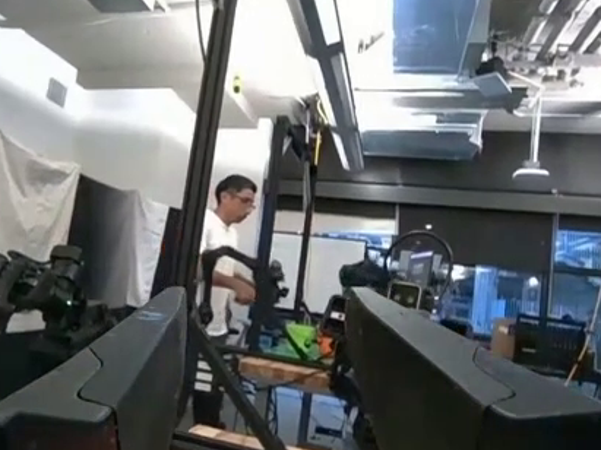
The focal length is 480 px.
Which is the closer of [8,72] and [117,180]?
[8,72]

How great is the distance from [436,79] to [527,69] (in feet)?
1.868

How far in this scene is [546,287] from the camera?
417.8cm

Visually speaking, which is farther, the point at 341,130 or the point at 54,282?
the point at 341,130

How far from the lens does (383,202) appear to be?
4.502 m

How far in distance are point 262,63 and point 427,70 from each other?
1144mm

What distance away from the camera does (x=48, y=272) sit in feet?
2.562

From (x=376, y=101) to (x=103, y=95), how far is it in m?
2.220

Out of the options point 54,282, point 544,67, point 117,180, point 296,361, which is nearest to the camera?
point 54,282

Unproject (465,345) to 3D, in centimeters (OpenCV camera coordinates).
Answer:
(2.7, 2.0, 8.2)

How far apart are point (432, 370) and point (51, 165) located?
11.048ft

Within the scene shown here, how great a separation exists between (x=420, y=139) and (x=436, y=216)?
2.364ft

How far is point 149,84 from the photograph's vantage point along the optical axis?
3.585 metres

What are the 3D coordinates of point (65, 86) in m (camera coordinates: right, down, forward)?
(-1.897, -1.120, 3.623)

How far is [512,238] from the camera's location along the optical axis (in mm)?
4300

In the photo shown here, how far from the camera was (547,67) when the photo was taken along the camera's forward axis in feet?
11.221

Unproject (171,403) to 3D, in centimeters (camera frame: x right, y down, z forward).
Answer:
(-2.4, 3.3, 8.6)

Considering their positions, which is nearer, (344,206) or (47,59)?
(47,59)

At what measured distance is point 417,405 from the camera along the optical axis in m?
0.080

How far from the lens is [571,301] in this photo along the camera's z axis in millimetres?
4130

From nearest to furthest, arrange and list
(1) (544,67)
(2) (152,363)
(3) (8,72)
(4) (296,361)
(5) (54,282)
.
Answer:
(2) (152,363) < (5) (54,282) < (4) (296,361) < (3) (8,72) < (1) (544,67)

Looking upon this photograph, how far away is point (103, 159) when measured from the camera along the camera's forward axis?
372.5 centimetres

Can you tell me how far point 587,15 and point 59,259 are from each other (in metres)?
3.172
